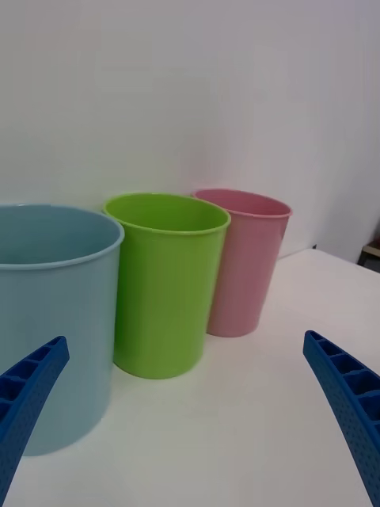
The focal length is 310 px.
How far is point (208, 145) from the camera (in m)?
0.528
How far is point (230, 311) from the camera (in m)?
0.512
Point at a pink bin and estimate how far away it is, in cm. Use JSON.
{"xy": [241, 261], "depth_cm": 47.5}
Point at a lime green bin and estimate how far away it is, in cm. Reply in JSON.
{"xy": [166, 286], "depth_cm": 36.6}
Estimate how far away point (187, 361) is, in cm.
44.1
